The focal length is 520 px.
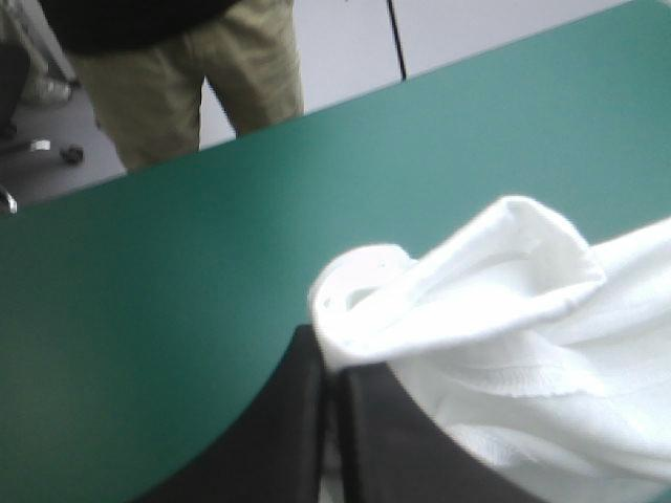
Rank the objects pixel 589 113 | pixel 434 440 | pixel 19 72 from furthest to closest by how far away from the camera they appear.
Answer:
pixel 19 72 > pixel 589 113 > pixel 434 440

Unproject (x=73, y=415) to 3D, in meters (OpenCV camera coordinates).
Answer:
(-0.222, 0.164, 0.452)

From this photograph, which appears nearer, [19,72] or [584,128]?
[584,128]

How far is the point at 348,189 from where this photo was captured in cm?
57.3

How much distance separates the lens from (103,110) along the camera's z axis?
75.4cm

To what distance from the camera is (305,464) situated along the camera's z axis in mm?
66

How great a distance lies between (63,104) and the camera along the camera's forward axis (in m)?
1.979

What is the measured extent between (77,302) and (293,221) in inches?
8.97

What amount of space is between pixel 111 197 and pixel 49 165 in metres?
1.438

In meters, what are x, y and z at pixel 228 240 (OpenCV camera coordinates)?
(-0.109, 0.016, 0.546)

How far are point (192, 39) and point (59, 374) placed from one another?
445 mm

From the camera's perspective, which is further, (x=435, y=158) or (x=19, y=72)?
(x=19, y=72)

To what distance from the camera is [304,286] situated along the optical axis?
0.511 meters

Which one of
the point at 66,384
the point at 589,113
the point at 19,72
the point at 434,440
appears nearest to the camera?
the point at 434,440

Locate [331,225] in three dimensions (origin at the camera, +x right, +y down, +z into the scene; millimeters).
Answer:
(1, 0, 548)

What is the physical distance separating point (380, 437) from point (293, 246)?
0.467m

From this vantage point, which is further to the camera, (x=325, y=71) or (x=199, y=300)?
(x=325, y=71)

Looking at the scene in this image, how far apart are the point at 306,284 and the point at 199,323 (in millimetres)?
108

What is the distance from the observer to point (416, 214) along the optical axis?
54.9 centimetres

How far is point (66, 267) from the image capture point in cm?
54.0

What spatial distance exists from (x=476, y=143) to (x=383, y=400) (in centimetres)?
55.0

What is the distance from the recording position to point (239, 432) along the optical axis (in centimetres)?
7.5

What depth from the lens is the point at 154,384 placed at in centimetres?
46.4
